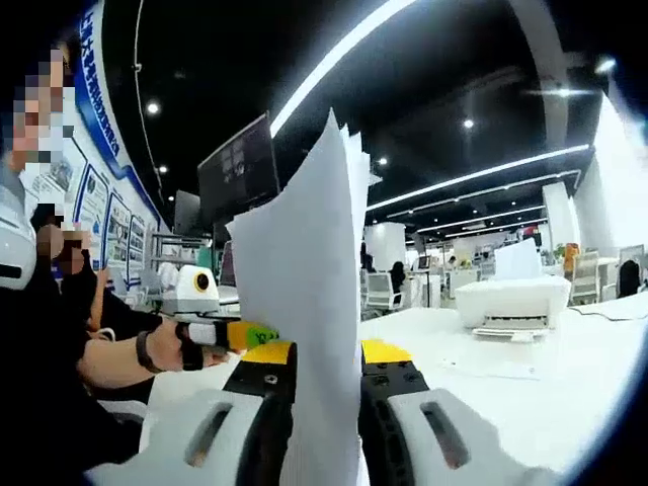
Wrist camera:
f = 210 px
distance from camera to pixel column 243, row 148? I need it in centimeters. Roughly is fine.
about 79 cm
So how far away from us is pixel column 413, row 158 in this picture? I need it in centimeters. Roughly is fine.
about 328 cm
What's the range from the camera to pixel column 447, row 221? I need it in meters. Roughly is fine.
about 5.55 m
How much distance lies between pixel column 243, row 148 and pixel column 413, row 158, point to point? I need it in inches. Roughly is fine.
about 131 in
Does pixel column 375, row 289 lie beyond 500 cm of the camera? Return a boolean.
false
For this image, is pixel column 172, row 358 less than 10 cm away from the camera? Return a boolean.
false
